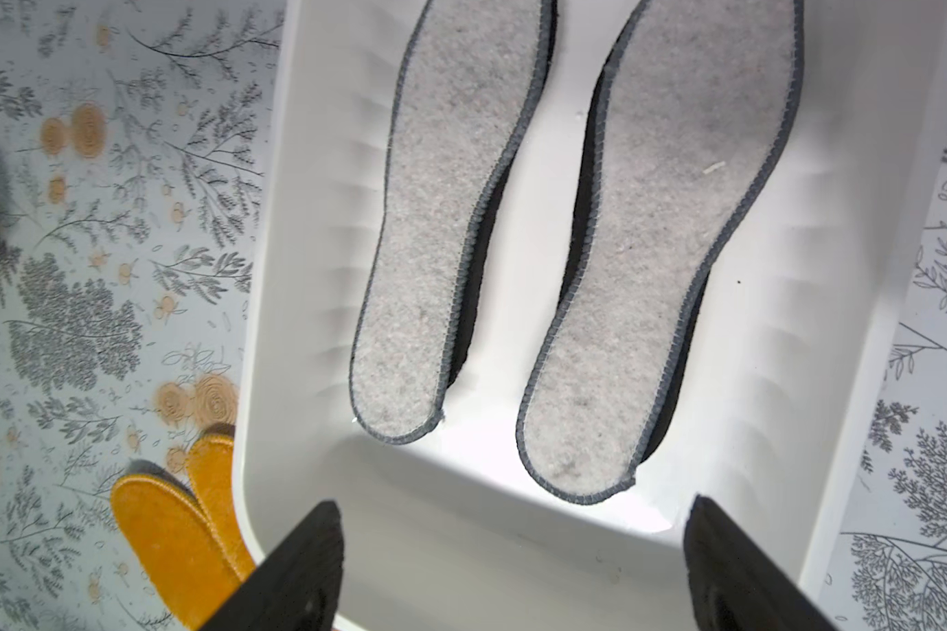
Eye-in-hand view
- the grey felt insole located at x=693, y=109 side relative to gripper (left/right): Right.
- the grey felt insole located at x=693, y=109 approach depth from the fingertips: 15 centimeters.
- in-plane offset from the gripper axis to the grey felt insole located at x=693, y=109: Right: 8 centimeters, up: 5 centimeters.
